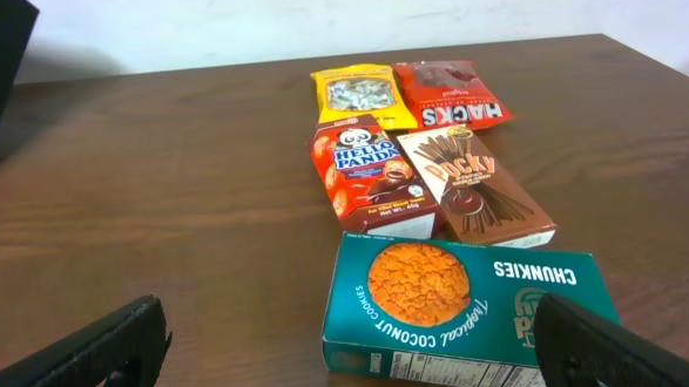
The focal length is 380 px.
Compute the depth of the spot at (269, 347) in camera coordinates. Reply in plain English.
It's 0.244 m away.
Work out whether the spot at (313, 351) or the spot at (515, 371) is the more distant one. Reply in plain English.
The spot at (313, 351) sits farther back.
Checking: how far is the spot at (65, 183) from my camera right now? Reply in plain English.
Approximately 0.371 m.
Which object has the greater depth, the spot at (670, 106) or the spot at (169, 75)? Reply in plain English.
The spot at (169, 75), I'd say.
Has the spot at (319, 325) got more than 0.4 m of space between it and the camera?
no
Can you estimate how far the spot at (269, 347) is from the spot at (319, 325)? Reply in plain English.
They're about 0.035 m apart.
